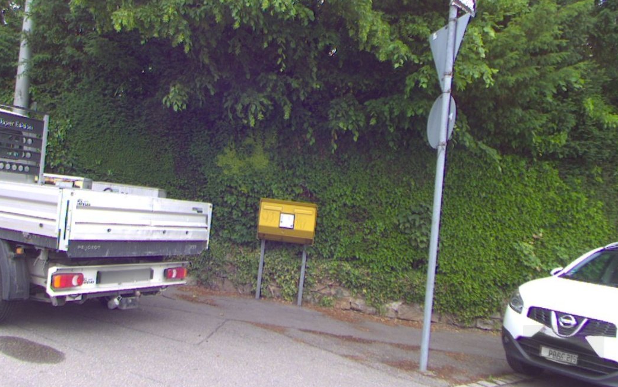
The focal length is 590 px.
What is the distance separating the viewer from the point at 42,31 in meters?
9.05

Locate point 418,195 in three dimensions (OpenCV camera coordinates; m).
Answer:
(1.61, 0.02, 9.14)

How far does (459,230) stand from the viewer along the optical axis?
9.22m

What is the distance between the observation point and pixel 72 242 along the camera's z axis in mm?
4697

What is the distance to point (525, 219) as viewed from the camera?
9510 mm

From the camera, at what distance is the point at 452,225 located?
30.0ft

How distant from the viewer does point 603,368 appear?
5980 millimetres

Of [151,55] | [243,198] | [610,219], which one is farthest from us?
[610,219]

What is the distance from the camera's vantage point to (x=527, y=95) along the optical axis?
8233 mm

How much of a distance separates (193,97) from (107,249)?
13.0 ft

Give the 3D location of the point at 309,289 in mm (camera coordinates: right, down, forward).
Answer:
(-10, 1432, 9146)

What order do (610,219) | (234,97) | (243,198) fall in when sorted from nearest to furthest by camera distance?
(234,97), (243,198), (610,219)

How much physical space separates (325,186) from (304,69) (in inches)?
71.7

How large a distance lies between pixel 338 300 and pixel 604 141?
15.3ft

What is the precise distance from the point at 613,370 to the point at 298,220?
14.0 ft

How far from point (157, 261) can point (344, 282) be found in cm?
372

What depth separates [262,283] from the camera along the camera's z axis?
354 inches

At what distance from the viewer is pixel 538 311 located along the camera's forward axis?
6.30m

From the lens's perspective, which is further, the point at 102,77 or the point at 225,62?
the point at 102,77

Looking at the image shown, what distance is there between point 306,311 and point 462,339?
2214mm

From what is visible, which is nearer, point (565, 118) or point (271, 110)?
point (271, 110)

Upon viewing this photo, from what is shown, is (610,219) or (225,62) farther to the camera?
(610,219)

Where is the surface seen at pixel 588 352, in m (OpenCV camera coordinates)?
(2.59, 1.44, 5.91)
